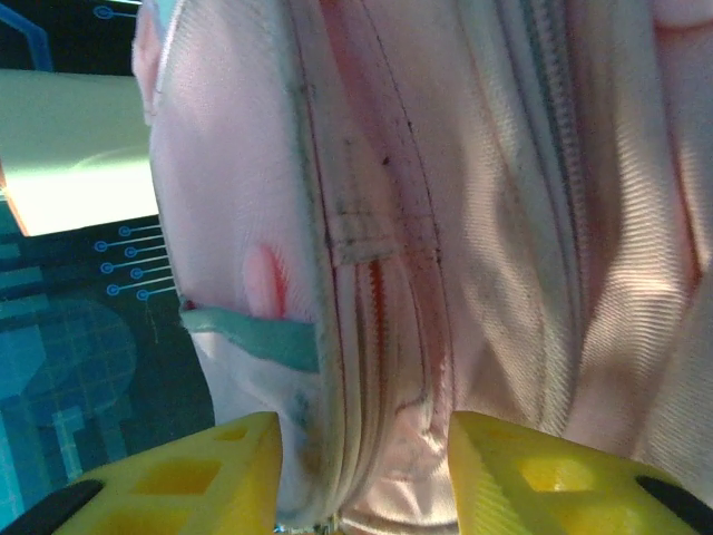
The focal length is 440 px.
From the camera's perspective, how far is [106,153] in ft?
1.374

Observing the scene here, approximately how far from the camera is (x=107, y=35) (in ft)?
1.534

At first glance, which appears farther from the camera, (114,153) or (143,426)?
(143,426)

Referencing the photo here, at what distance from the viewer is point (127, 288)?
698mm

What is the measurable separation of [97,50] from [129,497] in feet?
1.869

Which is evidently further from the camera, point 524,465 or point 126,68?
point 126,68

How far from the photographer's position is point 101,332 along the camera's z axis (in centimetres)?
66.7

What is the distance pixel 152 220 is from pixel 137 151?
1.093 ft

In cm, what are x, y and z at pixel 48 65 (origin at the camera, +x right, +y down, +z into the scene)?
(-34.7, -23.2, 48.4)

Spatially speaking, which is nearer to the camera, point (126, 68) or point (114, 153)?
point (114, 153)

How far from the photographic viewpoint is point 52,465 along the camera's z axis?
60.1 cm

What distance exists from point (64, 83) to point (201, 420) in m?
0.512

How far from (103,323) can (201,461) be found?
0.705 meters

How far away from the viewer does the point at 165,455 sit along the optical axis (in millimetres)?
71

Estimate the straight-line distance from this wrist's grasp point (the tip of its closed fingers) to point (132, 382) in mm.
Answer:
689

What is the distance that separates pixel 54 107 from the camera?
0.404 metres

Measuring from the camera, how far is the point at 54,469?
0.600 m

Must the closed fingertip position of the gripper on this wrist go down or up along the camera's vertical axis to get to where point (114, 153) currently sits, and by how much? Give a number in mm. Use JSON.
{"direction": "up", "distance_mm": 151}

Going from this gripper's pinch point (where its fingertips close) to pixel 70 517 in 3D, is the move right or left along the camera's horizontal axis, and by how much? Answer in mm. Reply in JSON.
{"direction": "left", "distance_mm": 38}

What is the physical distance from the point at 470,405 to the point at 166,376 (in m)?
0.687

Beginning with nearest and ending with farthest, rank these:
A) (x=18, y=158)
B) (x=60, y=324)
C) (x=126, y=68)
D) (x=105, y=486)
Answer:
1. (x=105, y=486)
2. (x=18, y=158)
3. (x=126, y=68)
4. (x=60, y=324)

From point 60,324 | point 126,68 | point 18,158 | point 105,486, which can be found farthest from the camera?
point 60,324

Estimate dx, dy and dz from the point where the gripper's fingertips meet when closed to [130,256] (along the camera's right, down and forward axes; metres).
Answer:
(-0.374, -0.059, 0.618)

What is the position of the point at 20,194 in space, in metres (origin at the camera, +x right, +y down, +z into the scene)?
(-0.304, -0.070, 0.389)

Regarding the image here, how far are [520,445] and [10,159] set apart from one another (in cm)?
46.4

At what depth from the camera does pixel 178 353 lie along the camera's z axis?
0.712m

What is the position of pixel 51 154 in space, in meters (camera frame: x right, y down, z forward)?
(-0.280, -0.108, 0.395)
